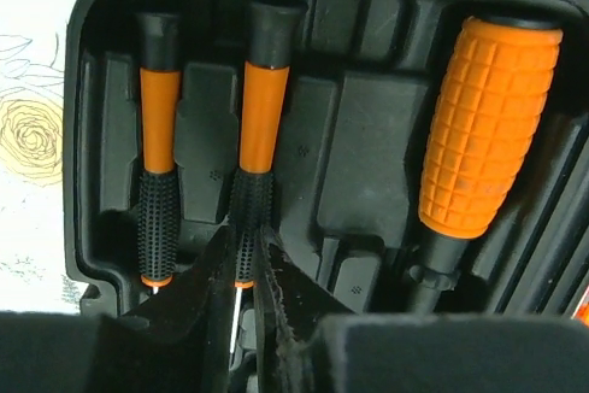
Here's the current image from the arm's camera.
From the camera's view, if a tape measure were pulled out from the gripper to reach the large screwdriver at <498, 80>, which way would it extend, right or left?
right
To get the large screwdriver at <498, 80> sliding away from the small screwdriver at <278, 13>, which side of it do I hit, right or left, camera view?
left
Which vertical edge of the picture, right or left, is nearest to the tool case at <388, 13>?
right
